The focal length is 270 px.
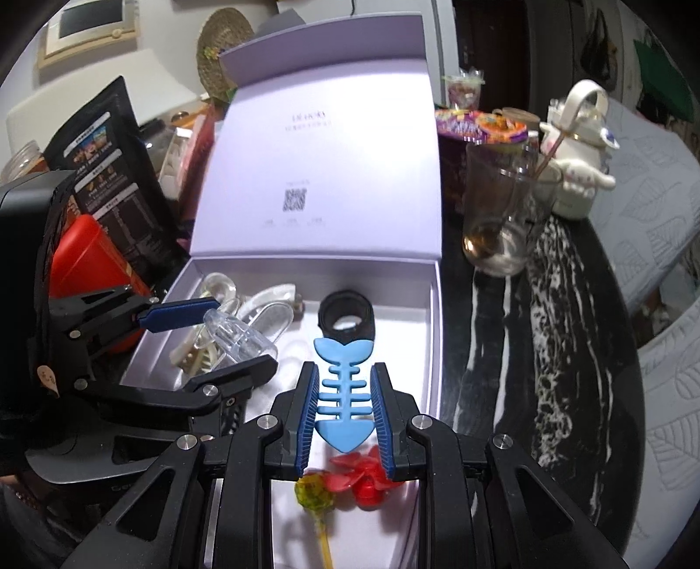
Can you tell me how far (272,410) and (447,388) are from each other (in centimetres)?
13.4

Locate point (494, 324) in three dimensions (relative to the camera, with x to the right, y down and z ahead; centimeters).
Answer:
(12.4, 2.1, 19.8)

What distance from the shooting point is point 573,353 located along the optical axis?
16.4cm

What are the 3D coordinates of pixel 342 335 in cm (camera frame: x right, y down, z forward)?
(-0.2, 2.6, 18.7)

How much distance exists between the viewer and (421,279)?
0.616ft

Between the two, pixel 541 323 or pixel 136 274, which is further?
pixel 136 274

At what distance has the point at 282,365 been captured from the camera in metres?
0.204

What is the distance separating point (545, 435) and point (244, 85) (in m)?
0.454

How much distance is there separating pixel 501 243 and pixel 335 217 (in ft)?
0.471

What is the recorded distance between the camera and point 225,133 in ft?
0.750

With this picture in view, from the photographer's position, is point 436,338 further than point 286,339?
No

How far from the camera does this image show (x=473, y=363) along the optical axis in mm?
182

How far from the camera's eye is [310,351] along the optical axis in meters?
0.208

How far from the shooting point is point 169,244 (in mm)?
291

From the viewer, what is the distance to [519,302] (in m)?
0.206

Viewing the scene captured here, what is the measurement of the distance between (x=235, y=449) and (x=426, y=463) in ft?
0.178

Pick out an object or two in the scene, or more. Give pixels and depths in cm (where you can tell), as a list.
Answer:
- yellow-green lollipop (311, 490): 12.2 cm
- stick (551, 154): 15.6 cm
- white figurine (578, 162)
- dark marbled table (547, 350): 17.3 cm

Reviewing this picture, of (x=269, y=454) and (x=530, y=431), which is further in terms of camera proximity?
(x=530, y=431)
